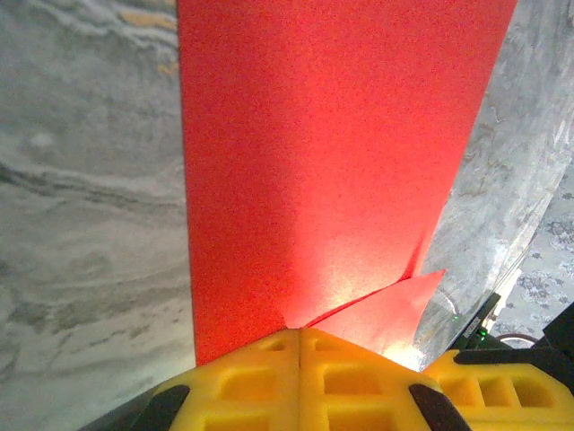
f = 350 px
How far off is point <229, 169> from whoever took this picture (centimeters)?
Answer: 5.4
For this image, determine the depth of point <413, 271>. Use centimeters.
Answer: 14.6
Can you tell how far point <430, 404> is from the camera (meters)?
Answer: 0.057
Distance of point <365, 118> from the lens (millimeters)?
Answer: 75
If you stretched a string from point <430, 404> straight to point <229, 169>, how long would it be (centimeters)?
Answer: 5.0
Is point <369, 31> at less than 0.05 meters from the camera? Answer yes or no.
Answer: No
